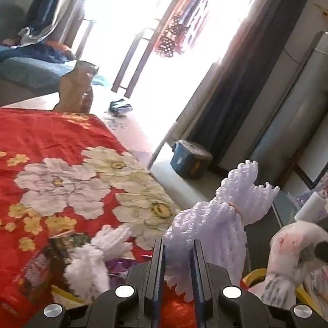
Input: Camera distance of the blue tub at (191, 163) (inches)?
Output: Approx. 76.5 in
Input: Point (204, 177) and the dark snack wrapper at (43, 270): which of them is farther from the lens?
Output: Point (204, 177)
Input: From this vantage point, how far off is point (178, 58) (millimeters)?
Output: Approx. 2793 mm
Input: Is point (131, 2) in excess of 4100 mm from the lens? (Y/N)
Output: N
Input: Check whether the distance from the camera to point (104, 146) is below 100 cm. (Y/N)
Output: Y
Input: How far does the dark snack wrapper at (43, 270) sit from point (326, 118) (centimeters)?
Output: Approx. 222.4 cm
